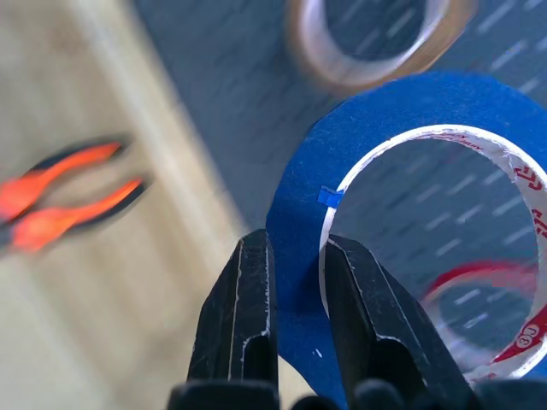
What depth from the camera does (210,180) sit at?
1.157 ft

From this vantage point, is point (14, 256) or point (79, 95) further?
point (79, 95)

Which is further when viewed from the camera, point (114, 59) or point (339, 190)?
point (114, 59)

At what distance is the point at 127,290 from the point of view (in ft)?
0.84

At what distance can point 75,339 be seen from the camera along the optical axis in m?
0.22

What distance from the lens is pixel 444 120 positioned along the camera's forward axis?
10.1 centimetres

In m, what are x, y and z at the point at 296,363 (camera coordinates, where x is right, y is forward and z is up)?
(0.008, 0.099, -0.047)

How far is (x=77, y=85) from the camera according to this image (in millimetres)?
269

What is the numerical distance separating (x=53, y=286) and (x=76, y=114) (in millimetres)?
133

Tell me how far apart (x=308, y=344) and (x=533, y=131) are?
0.307 ft

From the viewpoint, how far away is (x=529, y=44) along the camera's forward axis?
0.652ft

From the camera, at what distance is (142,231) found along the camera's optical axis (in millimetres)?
280

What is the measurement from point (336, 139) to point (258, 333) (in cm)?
6.3

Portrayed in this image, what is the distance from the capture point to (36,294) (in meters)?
0.21

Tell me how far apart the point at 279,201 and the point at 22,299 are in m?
0.19

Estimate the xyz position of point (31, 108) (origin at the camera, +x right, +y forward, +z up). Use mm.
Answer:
(-170, 235, 69)

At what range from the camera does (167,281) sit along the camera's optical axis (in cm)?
28.6

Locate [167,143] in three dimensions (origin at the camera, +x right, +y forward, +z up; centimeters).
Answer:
(-10.0, 32.7, 6.0)

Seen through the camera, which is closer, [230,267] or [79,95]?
[230,267]

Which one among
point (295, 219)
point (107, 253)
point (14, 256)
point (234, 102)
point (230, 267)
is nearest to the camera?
point (230, 267)

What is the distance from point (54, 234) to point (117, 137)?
0.10 metres

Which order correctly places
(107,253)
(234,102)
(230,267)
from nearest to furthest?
(230,267) → (107,253) → (234,102)

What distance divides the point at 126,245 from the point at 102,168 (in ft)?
0.21
